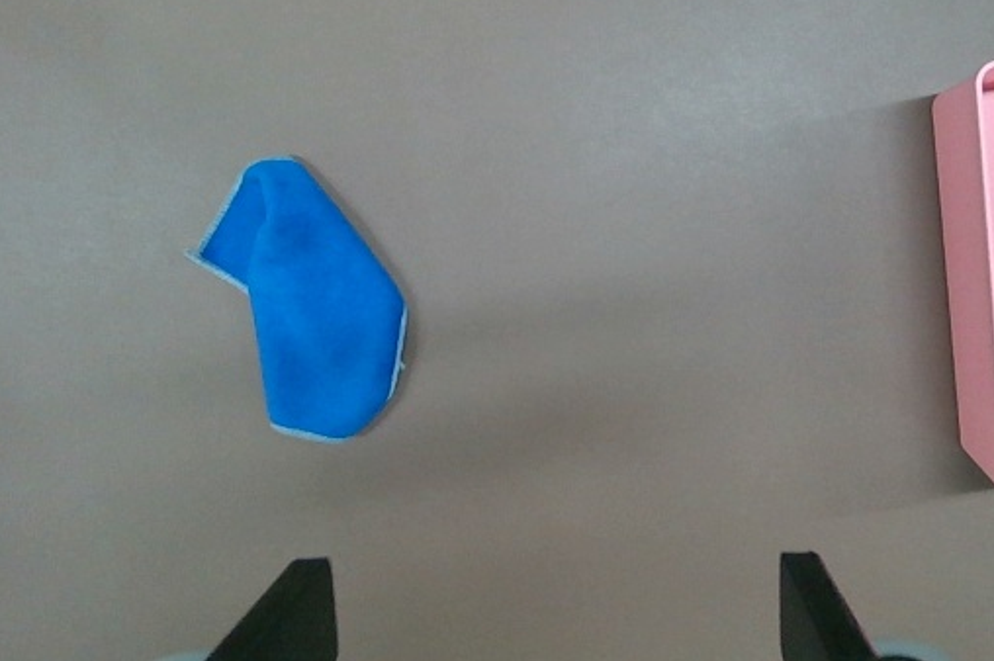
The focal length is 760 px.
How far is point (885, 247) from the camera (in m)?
0.61
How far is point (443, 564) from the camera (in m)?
0.67
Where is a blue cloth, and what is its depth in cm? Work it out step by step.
Location: (325, 302)
Endpoints: (244, 170), (368, 423)
Apparent size = √((368 − 244)² + (423 − 170)²) = 282 px
Real size ≈ 23.3 cm
Distance = focal length × real size ÷ apparent size = 760 × 23.3 ÷ 282 = 62.8 cm
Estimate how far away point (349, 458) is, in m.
0.66
